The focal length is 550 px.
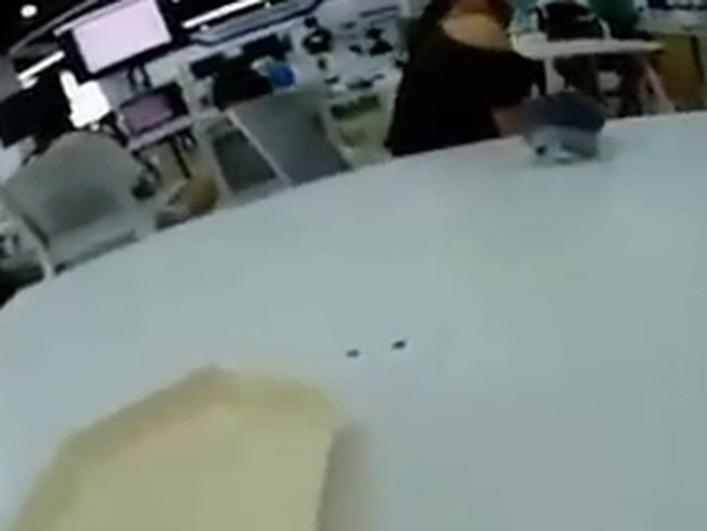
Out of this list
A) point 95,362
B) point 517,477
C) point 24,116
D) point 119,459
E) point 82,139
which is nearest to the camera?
point 517,477

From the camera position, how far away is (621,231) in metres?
0.467

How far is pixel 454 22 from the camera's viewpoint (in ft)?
2.910

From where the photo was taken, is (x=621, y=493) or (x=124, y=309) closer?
(x=621, y=493)

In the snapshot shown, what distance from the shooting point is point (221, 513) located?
0.861 ft

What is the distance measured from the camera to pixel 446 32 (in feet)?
2.919

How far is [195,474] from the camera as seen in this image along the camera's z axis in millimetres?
299

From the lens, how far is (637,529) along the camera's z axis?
197mm

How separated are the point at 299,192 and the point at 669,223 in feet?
1.893

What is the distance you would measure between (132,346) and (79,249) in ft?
4.776

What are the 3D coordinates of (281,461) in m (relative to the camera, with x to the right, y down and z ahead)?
(-0.039, 0.107, 0.288)

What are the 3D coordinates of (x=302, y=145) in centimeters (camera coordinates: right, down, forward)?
(-10.6, -27.2, 121.9)

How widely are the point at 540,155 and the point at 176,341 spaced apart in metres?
0.533

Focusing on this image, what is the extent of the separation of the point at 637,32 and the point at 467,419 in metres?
4.408

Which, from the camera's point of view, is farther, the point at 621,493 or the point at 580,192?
the point at 580,192

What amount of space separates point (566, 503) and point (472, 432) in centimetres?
7.1

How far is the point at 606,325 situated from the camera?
343mm

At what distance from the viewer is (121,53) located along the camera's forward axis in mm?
2469

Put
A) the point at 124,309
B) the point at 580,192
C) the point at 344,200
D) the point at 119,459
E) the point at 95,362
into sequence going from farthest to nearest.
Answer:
the point at 344,200, the point at 124,309, the point at 580,192, the point at 95,362, the point at 119,459

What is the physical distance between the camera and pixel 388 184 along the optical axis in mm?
794

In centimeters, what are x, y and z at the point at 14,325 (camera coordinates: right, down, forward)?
(-54.2, 7.2, 77.2)

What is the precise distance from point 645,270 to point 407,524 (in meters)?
0.287

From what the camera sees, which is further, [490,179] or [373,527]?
[490,179]
